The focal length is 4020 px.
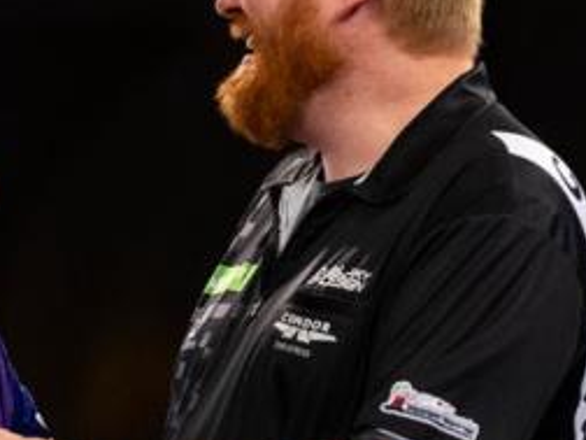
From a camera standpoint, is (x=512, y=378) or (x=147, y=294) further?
(x=147, y=294)

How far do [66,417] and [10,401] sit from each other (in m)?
6.11

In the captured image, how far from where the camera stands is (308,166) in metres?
5.82

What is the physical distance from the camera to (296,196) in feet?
18.5

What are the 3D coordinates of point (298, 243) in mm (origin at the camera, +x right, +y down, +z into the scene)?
(8, 30, 5272)

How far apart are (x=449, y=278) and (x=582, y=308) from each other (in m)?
0.21

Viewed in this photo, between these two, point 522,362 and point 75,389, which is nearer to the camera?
point 522,362

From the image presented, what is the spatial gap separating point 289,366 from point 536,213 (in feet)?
1.31

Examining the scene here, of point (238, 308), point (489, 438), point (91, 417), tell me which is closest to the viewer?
point (489, 438)

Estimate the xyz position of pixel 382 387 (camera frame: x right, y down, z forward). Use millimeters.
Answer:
(104, 195, 4673)

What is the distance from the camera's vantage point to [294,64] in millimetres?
5469

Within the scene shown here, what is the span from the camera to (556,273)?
15.4 feet

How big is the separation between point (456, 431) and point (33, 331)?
6.68 metres

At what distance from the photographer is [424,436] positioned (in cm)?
455

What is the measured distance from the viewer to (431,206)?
16.1 ft

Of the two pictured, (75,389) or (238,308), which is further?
(75,389)

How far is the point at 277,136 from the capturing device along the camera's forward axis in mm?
5626

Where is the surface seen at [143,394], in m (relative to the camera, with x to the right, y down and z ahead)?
(-0.41, 0.48, 11.07)

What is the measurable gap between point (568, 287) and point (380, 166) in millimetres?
487

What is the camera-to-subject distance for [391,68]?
5340mm

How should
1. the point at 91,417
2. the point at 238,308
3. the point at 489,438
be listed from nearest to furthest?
the point at 489,438, the point at 238,308, the point at 91,417

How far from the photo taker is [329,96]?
5.42 metres

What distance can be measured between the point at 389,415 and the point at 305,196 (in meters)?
1.03
